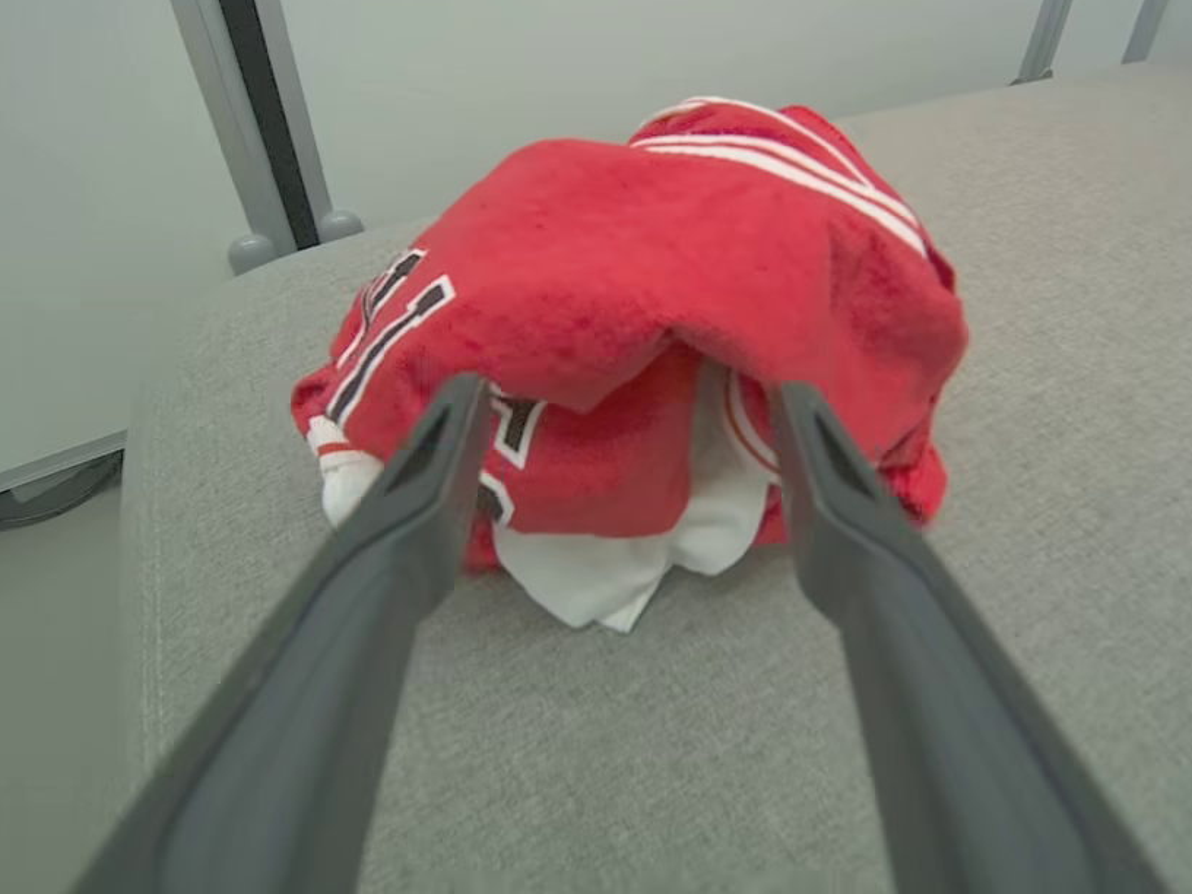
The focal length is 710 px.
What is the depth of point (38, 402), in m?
0.624
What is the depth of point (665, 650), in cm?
20.6
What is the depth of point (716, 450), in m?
0.187
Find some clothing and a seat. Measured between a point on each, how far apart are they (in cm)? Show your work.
Clothing: pixel (656, 266), depth ~ 14.7 cm
Seat: pixel (1166, 427), depth ~ 27.5 cm
Gap in the image plane ~ 21.1 cm
Depth gap = 27.5 - 14.7 = 12.8 cm
Straight-line distance = sqrt(gap in the image plane**2 + depth gap**2) = sqrt(21.1**2 + 12.8**2) = 24.7 cm
